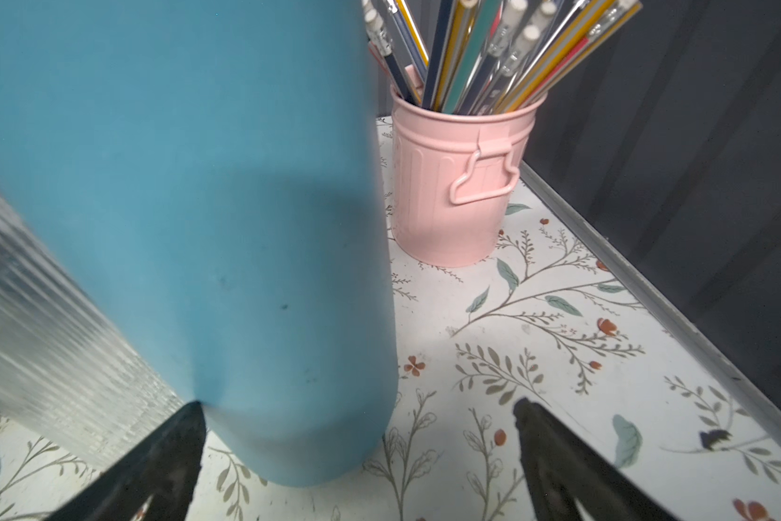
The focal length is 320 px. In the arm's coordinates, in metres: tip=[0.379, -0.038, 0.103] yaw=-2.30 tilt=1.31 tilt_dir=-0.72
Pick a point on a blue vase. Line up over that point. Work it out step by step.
Blue vase: pixel (183, 198)
Where the gripper would land: (375, 499)
Gap right in the image ≈ -0.027 m
Gap up in the image ≈ 0.004 m
Image right, in the arm's axes = (cos(yaw), sin(yaw)) = (cos(-2.30), sin(-2.30)) = (-0.666, -0.746)
Image up, in the arm's axes = (-sin(yaw), cos(yaw)) = (0.746, -0.666)
Move = gap right × image right + gap up × image up = -0.027 × (-0.666, -0.746) + 0.004 × (0.746, -0.666) = (0.021, 0.017) m
New position = tip + move = (0.379, -0.038) + (0.021, 0.017) = (0.400, -0.021) m
Length of the move = √(0.021² + 0.017²) = 0.027 m
Lined up to begin with (within 0.02 m)? 0.027 ≥ 0.02, so no
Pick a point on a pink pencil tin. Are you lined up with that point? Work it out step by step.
Pink pencil tin: pixel (459, 180)
Where the gripper would land: (375, 499)
Gap right in the image ≈ 0.054 m
Gap up in the image ≈ 0.127 m
Image right, in the arm's axes = (cos(yaw), sin(yaw)) = (cos(-2.30), sin(-2.30)) = (-0.666, -0.746)
Image up, in the arm's axes = (-sin(yaw), cos(yaw)) = (0.746, -0.666)
Move = gap right × image right + gap up × image up = 0.054 × (-0.666, -0.746) + 0.127 × (0.746, -0.666) = (0.059, -0.125) m
New position = tip + move = (0.379, -0.038) + (0.059, -0.125) = (0.438, -0.163) m
Length of the move = √(0.059² + (-0.125)²) = 0.138 m
Lined up (within 0.02 m)? 0.138 ≥ 0.02, so no
